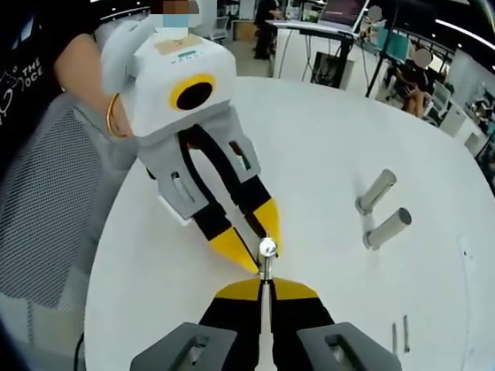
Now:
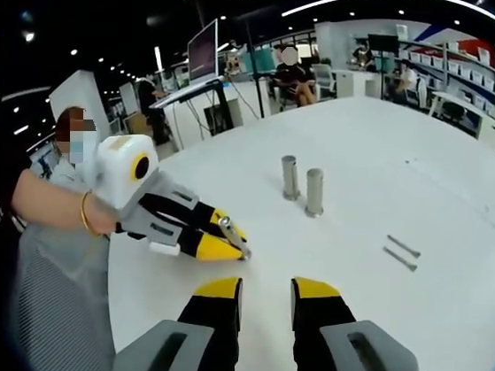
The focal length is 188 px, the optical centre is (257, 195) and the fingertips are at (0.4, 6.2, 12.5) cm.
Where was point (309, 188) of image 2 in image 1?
[388, 221]
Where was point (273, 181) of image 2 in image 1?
[356, 179]
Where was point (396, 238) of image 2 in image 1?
[407, 323]
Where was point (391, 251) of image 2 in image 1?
[396, 333]
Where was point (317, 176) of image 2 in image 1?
[404, 220]
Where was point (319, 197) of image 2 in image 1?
[388, 236]
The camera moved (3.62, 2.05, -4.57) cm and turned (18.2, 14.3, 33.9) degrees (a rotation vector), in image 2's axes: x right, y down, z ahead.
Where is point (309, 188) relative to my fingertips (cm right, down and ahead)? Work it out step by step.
Match in image 1: (388, 221)
Lens distortion: too large to triangulate
Depth ~ 22.0 cm
Right of the camera ~ 6.3 cm
Down from the camera ~ -0.9 cm
From the fingertips = (right, down, depth) - fingertips = (6.3, -0.9, 22.0) - (0.4, 6.2, 12.5) = (5.9, -7.1, 9.5) cm
Would the fingertips close on that exact spot? no
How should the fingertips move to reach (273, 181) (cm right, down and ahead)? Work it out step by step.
Match in image 1: (356, 179)
Lens distortion: too large to triangulate
Depth ~ 32.1 cm
Right of the camera = (x - centre x) * depth / focal length = (273 - 257) * 32.1 / 188 = 2.7 cm
Down from the camera = (y - centre y) * depth / focal length = (181 - 195) * 32.1 / 188 = -2.4 cm
From the fingertips = (right, down, depth) - fingertips = (2.7, -2.4, 32.1) - (0.4, 6.2, 12.5) = (2.3, -8.6, 19.6) cm
Would the fingertips close on that exact spot? no
